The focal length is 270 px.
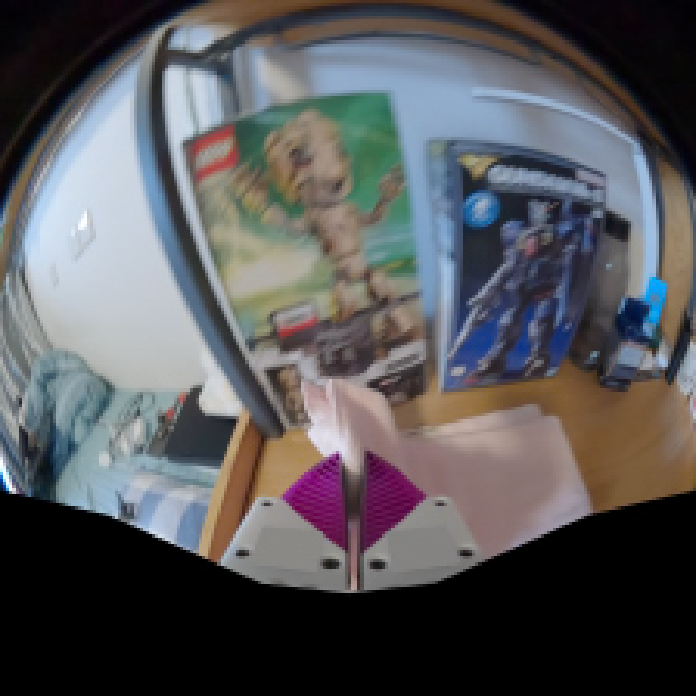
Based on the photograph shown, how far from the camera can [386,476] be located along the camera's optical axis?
11.6 cm

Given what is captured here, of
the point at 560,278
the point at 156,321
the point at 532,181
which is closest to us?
the point at 532,181

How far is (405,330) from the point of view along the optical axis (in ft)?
0.98

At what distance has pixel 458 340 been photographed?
0.955 feet

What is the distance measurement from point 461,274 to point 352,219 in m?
0.11

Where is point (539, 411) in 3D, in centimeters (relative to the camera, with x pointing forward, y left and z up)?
(28.7, -25.2, -8.6)

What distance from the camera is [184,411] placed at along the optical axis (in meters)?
0.58

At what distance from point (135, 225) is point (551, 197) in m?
0.67

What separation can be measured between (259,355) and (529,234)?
0.30m

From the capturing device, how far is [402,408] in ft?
1.15

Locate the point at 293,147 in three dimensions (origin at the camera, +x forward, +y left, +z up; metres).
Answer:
(0.178, 0.046, 0.166)

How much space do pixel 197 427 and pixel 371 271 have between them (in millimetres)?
522

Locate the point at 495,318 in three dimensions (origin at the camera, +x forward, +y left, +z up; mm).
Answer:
(265, -160, 31)

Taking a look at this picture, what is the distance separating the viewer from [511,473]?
0.756ft

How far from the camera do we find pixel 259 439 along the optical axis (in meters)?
0.34

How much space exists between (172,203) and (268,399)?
0.24m

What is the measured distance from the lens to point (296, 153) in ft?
0.59

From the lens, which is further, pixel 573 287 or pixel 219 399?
pixel 219 399

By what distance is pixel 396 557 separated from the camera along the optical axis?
6.5cm

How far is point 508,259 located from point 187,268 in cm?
29.1

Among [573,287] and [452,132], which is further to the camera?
[452,132]

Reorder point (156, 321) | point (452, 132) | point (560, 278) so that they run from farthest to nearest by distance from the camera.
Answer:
1. point (156, 321)
2. point (452, 132)
3. point (560, 278)

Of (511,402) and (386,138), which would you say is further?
(511,402)
